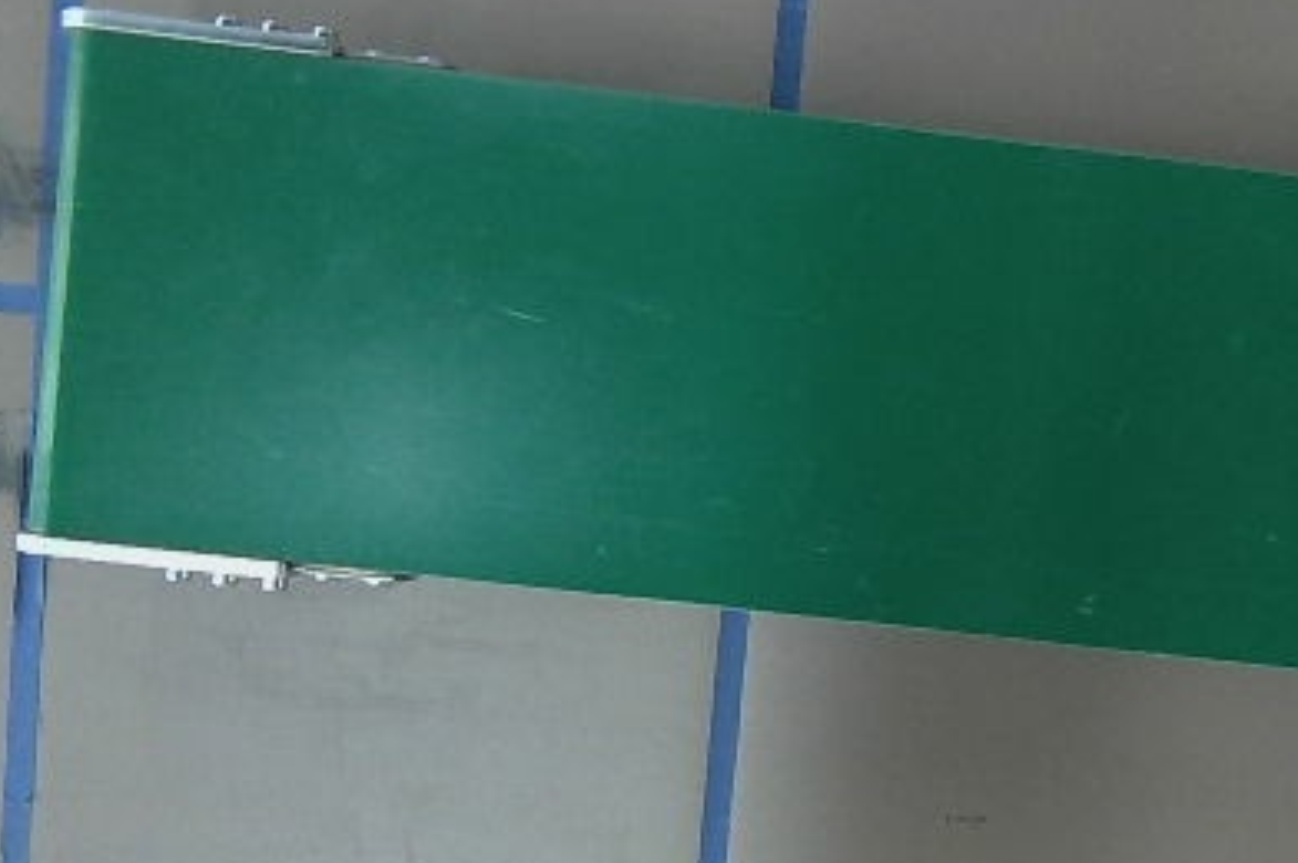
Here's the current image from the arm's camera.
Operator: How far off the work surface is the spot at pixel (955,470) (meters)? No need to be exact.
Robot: about 0.07 m
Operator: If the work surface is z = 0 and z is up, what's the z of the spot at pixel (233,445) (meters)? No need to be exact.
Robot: about 0.07 m
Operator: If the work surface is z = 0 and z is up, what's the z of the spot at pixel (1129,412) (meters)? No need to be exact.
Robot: about 0.07 m
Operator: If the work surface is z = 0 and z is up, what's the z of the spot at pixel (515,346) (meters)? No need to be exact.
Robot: about 0.07 m
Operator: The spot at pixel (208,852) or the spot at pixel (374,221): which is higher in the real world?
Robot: the spot at pixel (374,221)
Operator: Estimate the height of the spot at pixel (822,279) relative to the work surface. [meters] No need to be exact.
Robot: about 0.07 m
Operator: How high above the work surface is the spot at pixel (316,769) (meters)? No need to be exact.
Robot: about 0.00 m
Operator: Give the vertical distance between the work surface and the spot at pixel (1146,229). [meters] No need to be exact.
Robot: about 0.07 m
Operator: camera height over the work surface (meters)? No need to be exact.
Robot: about 0.53 m
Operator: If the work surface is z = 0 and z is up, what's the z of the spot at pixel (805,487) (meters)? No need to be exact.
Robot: about 0.07 m
